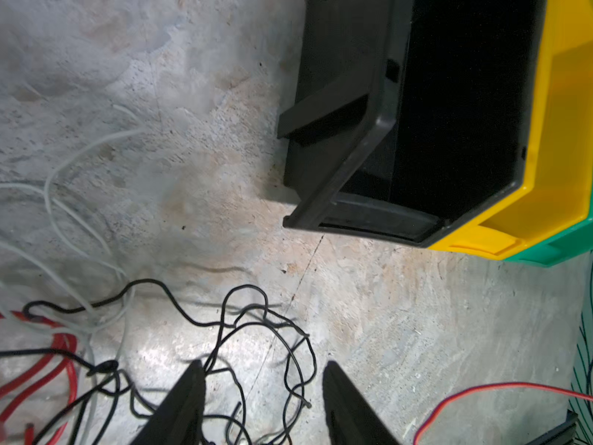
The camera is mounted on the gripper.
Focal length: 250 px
Quick one: lateral offset from the jaws to the yellow bin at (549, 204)?
=> That's 23.8 cm right.
how far do I still have to push forward to be even with the yellow bin
=> 12.8 cm.
